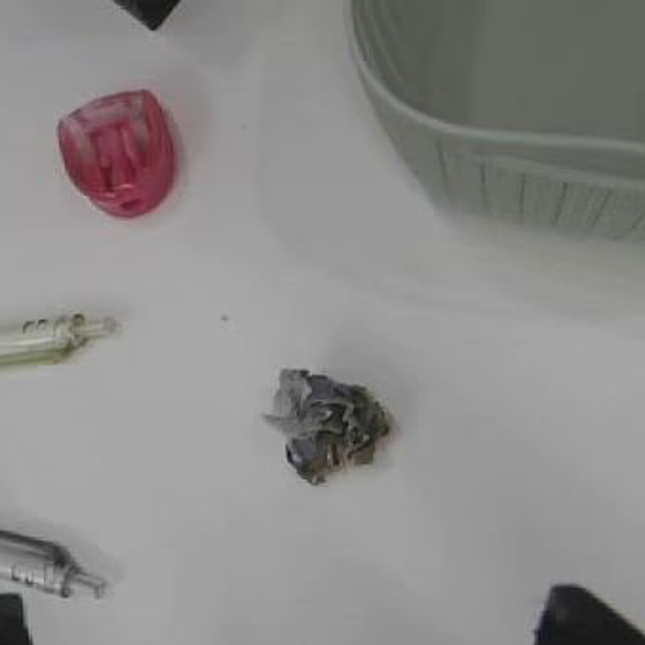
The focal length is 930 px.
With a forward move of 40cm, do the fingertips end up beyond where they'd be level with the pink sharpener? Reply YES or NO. YES.
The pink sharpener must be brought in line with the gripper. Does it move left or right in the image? Right.
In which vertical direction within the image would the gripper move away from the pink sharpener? Down.
